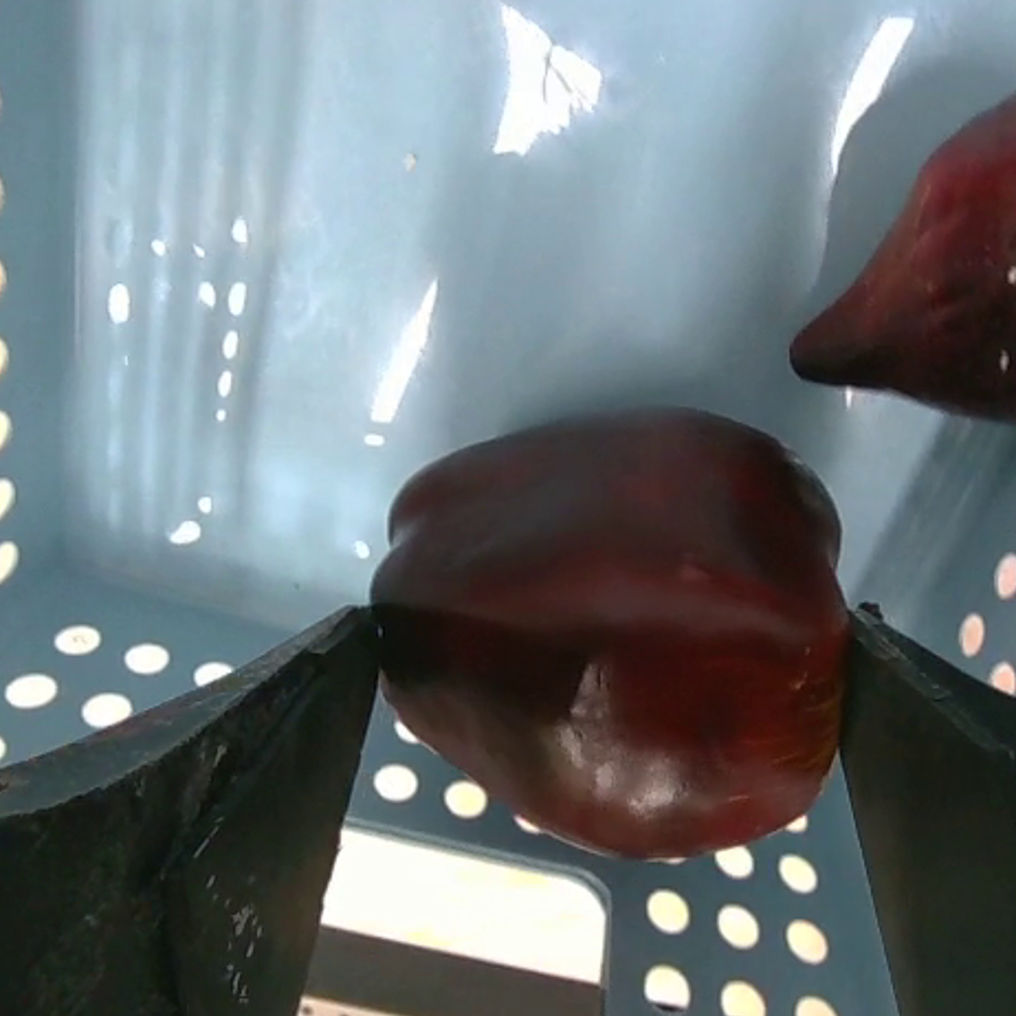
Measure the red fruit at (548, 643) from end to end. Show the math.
Physical span: about 7.4 cm
Opposite edges: (382, 660), (846, 615)
Apparent span = sqrt((846 - 382)^2 + (660 - 615)^2) = 466 px
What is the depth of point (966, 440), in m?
0.175
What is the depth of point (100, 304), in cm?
16.7
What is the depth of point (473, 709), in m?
0.131
